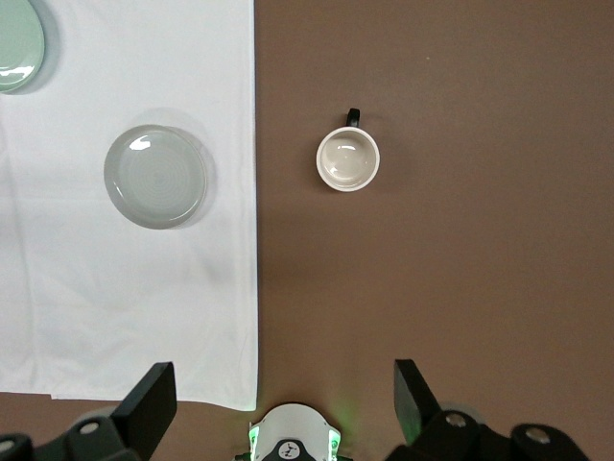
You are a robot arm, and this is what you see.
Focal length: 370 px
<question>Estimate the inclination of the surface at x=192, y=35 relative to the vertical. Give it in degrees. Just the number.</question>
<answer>90</answer>
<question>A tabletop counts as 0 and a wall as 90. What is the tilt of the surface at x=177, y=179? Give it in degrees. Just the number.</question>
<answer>1</answer>
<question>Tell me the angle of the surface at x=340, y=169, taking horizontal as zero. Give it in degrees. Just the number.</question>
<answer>0</answer>
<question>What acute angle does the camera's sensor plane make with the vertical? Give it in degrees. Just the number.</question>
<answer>78</answer>
